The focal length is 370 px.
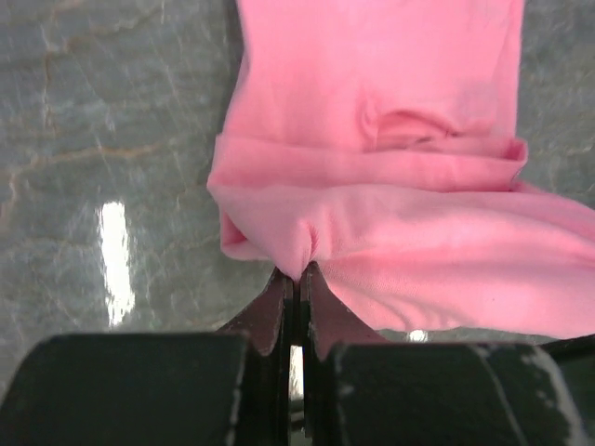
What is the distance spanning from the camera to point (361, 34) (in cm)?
25.8

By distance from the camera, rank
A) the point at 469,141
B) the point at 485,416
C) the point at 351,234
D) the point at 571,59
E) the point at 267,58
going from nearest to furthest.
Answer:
1. the point at 485,416
2. the point at 351,234
3. the point at 267,58
4. the point at 469,141
5. the point at 571,59

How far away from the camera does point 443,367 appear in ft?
0.10

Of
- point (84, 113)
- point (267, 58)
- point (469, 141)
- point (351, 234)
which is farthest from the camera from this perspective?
point (469, 141)

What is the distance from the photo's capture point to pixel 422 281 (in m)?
0.17

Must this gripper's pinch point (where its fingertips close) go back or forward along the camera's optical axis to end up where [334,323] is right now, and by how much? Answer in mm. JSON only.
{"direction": "back", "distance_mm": 66}

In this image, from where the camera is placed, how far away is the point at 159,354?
0.108 ft

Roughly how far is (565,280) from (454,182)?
0.319 feet

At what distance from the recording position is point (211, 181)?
0.23 meters

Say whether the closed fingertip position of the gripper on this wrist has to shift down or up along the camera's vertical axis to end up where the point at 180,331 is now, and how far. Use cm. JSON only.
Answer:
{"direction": "down", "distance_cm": 5.2}

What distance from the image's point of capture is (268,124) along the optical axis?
0.811 feet

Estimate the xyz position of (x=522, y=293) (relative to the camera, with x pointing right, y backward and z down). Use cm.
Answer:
(11.5, -18.9, 3.6)

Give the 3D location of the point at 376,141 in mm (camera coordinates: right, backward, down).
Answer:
(53, -265, -60)

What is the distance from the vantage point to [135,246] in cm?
22.8

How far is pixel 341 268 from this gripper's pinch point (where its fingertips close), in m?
0.02

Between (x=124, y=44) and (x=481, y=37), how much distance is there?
26.5cm

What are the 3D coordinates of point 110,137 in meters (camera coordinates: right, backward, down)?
(-0.118, -0.222, -0.054)

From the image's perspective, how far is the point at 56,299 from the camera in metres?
0.22

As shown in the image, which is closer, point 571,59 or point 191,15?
point 191,15

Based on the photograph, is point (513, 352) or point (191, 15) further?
point (191, 15)

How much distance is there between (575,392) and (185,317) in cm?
37.1

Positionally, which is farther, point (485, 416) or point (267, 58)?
point (267, 58)

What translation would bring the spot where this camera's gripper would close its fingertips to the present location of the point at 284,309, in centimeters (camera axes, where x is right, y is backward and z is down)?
(-0.3, 5.5, 0.4)

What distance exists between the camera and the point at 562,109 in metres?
0.33

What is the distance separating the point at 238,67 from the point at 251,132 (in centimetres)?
4.5

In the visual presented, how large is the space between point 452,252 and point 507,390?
15.8cm

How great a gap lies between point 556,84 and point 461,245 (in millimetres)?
253
